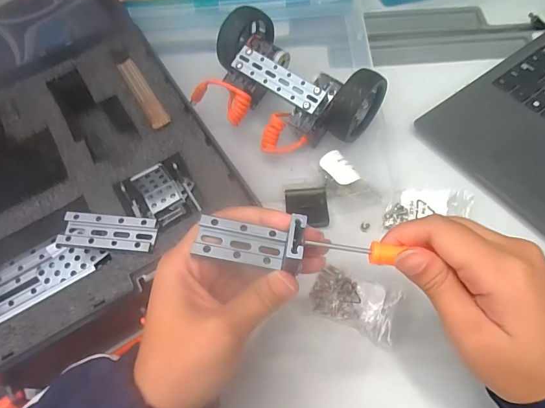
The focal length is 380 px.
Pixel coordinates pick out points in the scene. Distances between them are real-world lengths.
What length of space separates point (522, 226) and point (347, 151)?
6.63 inches

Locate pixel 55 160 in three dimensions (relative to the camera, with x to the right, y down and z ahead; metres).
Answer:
(-0.166, -0.033, 0.306)

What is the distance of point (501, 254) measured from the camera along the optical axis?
0.17 m

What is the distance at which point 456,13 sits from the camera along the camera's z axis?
47.7 cm

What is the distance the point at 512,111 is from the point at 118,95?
367 mm

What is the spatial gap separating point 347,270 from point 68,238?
20.6 cm

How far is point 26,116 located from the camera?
1.059 ft

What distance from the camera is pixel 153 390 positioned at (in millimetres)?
189

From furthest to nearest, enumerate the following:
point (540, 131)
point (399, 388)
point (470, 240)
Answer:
1. point (540, 131)
2. point (399, 388)
3. point (470, 240)

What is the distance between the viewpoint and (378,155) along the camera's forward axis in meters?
0.36

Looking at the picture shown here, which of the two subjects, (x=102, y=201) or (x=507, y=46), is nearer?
(x=102, y=201)

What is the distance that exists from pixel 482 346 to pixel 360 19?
1.271 ft

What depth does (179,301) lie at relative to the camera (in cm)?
19.9

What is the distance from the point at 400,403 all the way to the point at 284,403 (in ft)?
0.27

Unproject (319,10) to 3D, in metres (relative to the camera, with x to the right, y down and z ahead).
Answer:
(0.058, -0.230, 0.461)

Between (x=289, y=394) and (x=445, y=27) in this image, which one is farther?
(x=445, y=27)

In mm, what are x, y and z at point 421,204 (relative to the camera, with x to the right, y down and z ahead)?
(134, 1, 332)

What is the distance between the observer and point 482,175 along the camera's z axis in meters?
0.34

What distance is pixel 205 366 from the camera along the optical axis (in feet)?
0.61

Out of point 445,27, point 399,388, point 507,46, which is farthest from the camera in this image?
point 445,27

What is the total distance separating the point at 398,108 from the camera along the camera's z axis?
15.12 inches

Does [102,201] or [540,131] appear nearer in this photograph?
[102,201]

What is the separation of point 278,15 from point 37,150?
30.6cm
